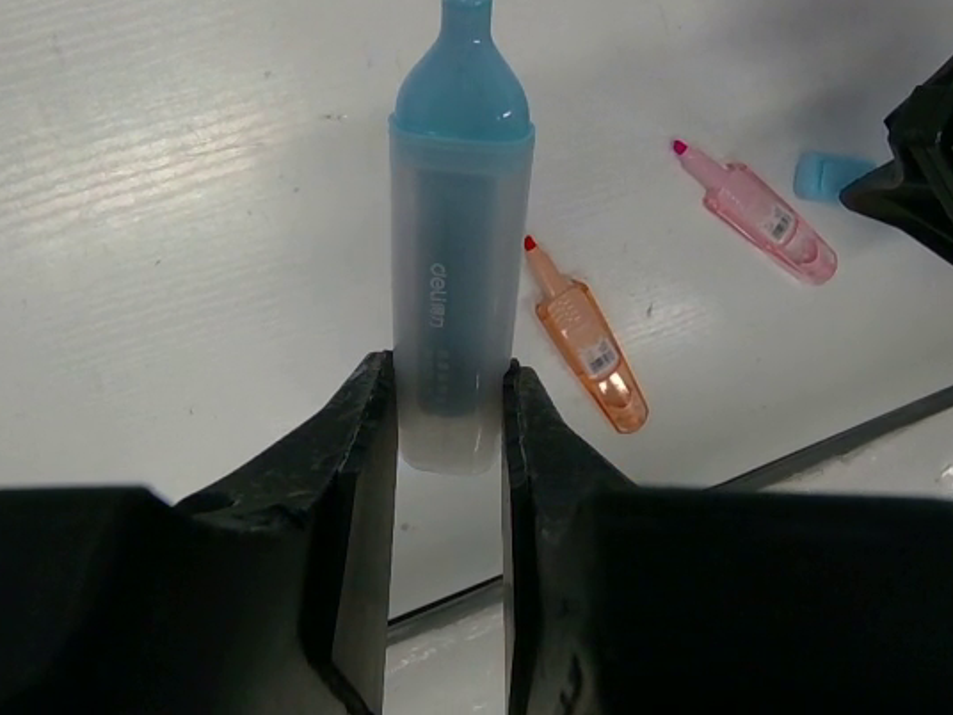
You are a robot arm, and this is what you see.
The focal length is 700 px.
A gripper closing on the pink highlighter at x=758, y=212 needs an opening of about three centimetres.
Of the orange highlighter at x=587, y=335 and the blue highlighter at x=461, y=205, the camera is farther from the orange highlighter.
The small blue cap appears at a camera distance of thirty-five centimetres.
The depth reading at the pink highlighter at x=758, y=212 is thirty-four centimetres.
